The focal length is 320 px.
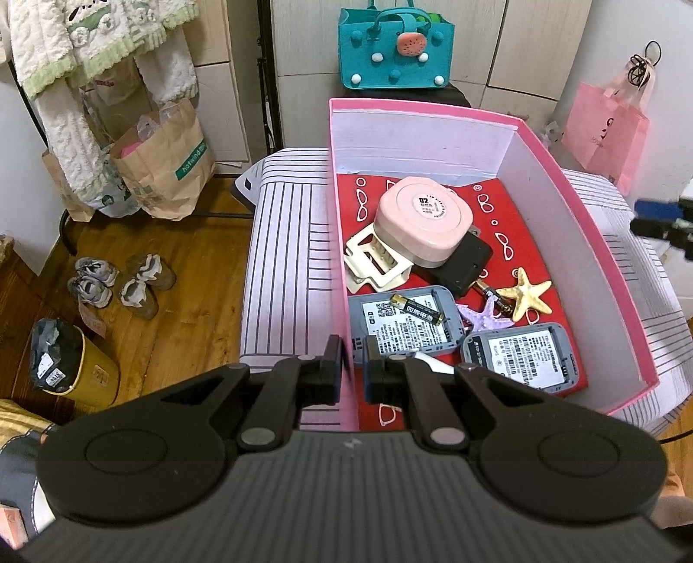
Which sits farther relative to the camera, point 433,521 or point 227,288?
point 227,288

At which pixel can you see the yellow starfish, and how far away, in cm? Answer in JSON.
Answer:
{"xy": [525, 296], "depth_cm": 24.5}

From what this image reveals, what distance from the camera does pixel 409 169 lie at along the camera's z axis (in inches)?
13.25

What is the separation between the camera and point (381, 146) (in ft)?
1.02

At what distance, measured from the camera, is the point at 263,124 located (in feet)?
4.03

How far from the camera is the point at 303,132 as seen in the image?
1.07 m

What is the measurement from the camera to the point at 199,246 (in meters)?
1.13

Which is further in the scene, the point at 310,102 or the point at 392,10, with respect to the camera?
the point at 310,102

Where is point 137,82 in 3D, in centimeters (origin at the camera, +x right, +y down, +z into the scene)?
(-78.6, -68.1, 84.4)

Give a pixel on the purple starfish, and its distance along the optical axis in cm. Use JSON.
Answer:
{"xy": [487, 315], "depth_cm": 24.9}

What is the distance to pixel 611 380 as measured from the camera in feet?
0.57

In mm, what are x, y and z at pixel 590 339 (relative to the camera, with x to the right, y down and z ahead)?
(196, 59, 205)

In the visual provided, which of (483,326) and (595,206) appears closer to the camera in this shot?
(483,326)

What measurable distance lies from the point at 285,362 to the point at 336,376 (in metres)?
0.02

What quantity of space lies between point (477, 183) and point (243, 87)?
1.05 meters

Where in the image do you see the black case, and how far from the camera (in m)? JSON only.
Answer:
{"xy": [466, 265], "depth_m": 0.264}

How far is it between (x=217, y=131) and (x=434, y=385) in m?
1.33

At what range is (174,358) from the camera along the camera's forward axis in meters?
0.88

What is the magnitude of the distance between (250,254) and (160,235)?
110.3 centimetres

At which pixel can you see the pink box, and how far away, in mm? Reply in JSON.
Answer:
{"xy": [581, 243], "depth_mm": 220}

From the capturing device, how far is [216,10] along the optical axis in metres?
0.73
